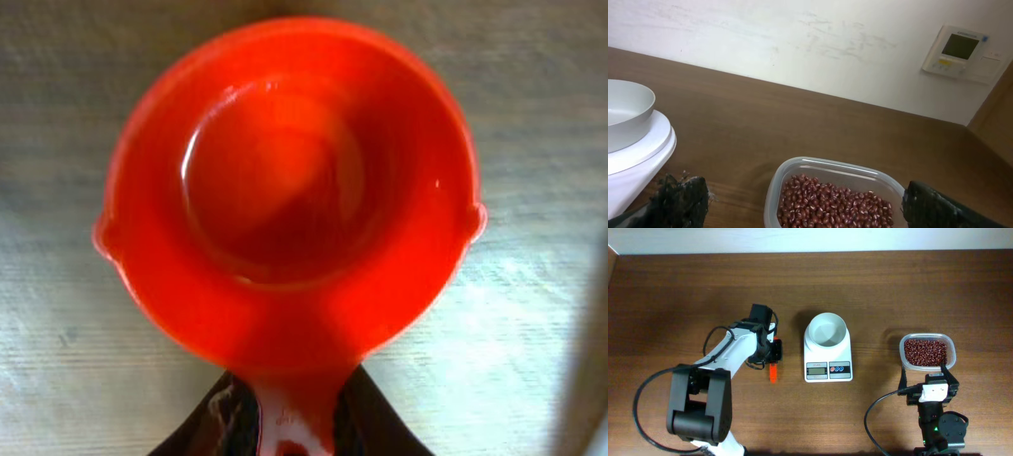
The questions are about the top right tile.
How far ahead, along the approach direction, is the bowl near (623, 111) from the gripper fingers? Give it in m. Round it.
0.20 meters

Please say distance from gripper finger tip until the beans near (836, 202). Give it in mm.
158 millimeters

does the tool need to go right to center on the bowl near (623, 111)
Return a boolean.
False

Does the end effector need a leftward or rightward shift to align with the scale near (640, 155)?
Left

